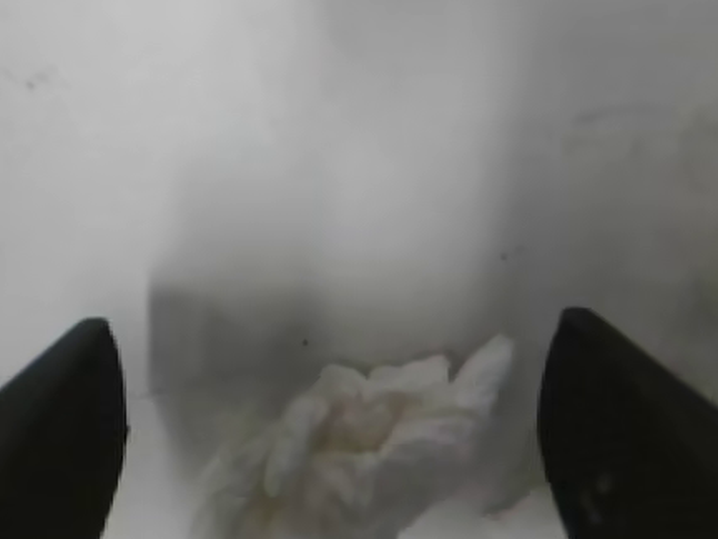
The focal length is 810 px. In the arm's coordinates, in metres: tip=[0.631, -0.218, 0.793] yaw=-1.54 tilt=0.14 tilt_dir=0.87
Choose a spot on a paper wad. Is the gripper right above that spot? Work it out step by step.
Paper wad: pixel (348, 468)
Where the gripper would land: (338, 362)
Offset right in the image ≈ 0.003 m
Offset up in the image ≈ -0.015 m
Image right, in the arm's axes = (cos(yaw), sin(yaw)) = (cos(-1.54), sin(-1.54)) = (0.031, -1.000)
Image up, in the arm's axes = (-sin(yaw), cos(yaw)) = (1.000, 0.031)
Move = offset right × image right + offset up × image up = 0.003 × (0.031, -1.000) + (-0.015) × (1.000, 0.031) = (-0.015, -0.003) m
New position = tip + move = (0.631, -0.218) + (-0.015, -0.003) = (0.616, -0.221) m
Distance to move = √((-0.015)² + (-0.003)²) = 0.015 m
Lined up (within 0.02 m)? 0.015 < 0.02, so yes
